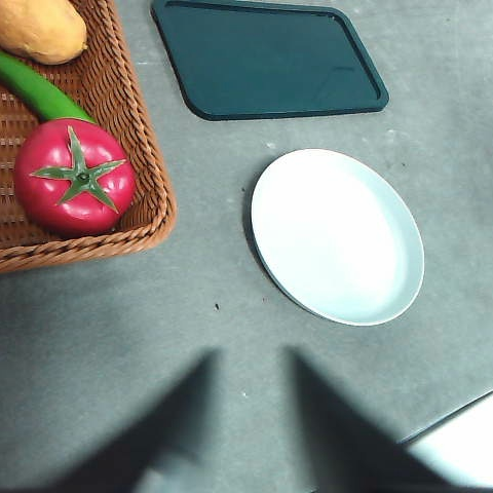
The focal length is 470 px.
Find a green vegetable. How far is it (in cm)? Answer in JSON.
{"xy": [14, 77], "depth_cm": 35.9}
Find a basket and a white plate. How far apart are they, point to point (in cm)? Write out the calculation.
Basket: at (138, 123), depth ≈ 35.3 cm
White plate: at (338, 234), depth ≈ 46.0 cm
Difference in the image plane ≈ 18.9 cm
Depth difference = 46.0 - 35.3 = 10.7 cm
Straight-line distance = √(difference in the image plane² + depth difference²) = √(18.9² + 10.7²) = 21.7 cm
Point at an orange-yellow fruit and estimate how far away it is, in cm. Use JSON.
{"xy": [28, 25], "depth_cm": 36.1}
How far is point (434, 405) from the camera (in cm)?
42.0
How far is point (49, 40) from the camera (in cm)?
37.0
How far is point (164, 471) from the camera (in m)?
0.071
